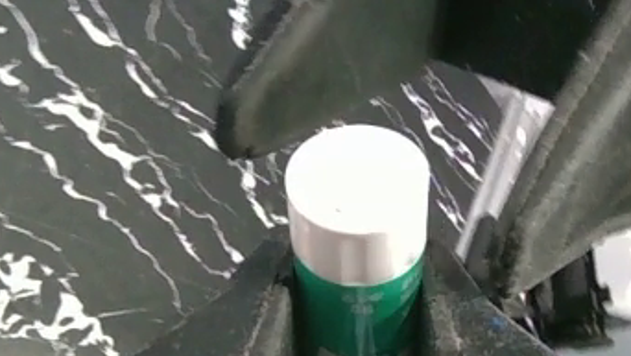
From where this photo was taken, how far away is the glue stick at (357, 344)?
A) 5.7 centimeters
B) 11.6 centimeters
B) 11.6 centimeters
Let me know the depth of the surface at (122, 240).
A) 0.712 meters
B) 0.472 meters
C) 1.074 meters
B) 0.472 meters
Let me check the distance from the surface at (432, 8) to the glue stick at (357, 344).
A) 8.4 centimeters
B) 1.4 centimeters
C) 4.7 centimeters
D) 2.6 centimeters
A) 8.4 centimeters
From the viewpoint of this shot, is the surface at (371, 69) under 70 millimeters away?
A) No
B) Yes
A) No
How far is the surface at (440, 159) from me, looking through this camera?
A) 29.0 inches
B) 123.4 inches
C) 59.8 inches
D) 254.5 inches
A) 29.0 inches
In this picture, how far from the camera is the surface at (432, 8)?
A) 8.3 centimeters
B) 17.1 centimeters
B) 17.1 centimeters
